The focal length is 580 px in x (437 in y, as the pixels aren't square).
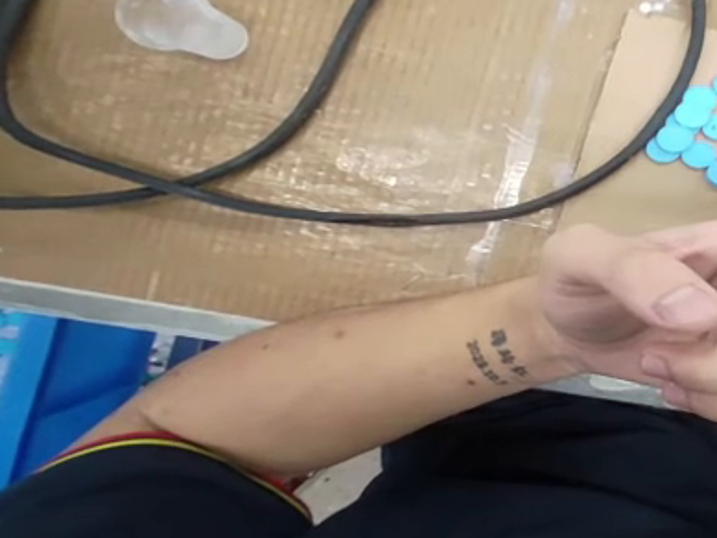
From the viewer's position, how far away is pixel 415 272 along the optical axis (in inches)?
12.31

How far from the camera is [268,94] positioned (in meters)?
0.33

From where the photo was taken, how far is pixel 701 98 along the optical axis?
23.4 centimetres

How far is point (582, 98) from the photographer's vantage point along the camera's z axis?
0.26 metres

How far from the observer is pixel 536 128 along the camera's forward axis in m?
0.28

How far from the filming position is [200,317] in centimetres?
36.7

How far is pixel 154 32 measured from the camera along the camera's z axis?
12.17 inches

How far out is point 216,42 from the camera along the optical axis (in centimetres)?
30.9

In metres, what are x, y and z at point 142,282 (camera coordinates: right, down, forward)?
(-0.095, 0.007, 0.369)

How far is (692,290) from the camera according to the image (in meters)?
0.12
